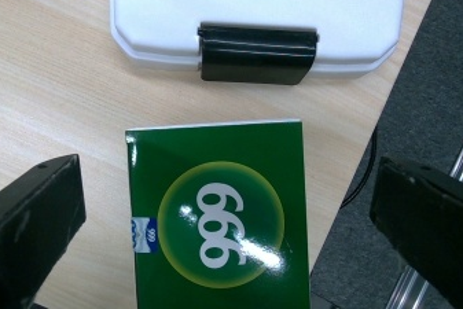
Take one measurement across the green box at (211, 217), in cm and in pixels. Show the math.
True span ≈ 7.4 cm
Endpoints: (132, 221), (305, 213)
Apparent span = √((305 - 132)² + (221 - 213)²) = 173 px
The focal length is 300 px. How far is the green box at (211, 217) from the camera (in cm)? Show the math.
Distance = focal length · true span / apparent span = 300 · 7.4 / 173 = 12.8 cm
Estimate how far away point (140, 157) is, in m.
0.12
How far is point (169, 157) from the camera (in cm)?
12.5
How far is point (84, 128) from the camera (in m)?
0.20
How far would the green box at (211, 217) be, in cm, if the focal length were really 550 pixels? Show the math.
Distance = focal length · true span / apparent span = 550 · 7.4 / 173 = 23.5 cm
